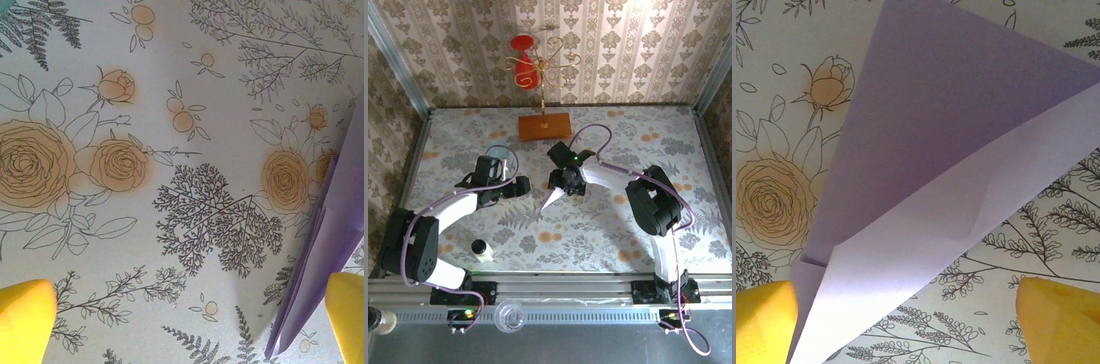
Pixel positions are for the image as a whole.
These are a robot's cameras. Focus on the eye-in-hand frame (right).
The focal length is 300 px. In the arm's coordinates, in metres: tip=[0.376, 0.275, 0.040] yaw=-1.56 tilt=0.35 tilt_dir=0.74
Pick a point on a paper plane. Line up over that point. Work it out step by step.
Paper plane: pixel (963, 151)
Going straight down, the gripper lands at: (919, 264)
Gap right in the picture ~ 0.015 m
Gap up in the picture ~ 0.043 m
Picture right, in the arm's axes = (cos(yaw), sin(yaw)) = (cos(-1.56), sin(-1.56)) = (0.011, -1.000)
Picture up, in the arm's axes = (-sin(yaw), cos(yaw)) = (1.000, 0.011)
Move = gap right * picture right + gap up * picture up = 0.015 * (0.011, -1.000) + 0.043 * (1.000, 0.011) = (0.043, -0.015) m
Goal = tip + move = (0.376, 0.275) + (0.043, -0.015) = (0.419, 0.260) m
Distance to move = sqrt(0.043**2 + (-0.015)**2) = 0.046 m
Lined up to begin with (within 0.02 m)? 0.046 >= 0.02, so no
